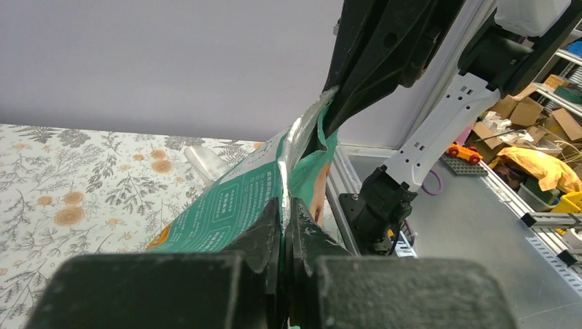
Euclidean distance point <451, 229> to point <399, 60> (inches): 23.2
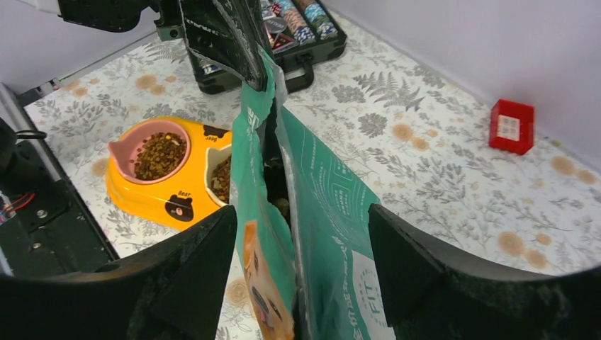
Euclidean distance point <210, 52> to point <434, 320> (inches): 8.8
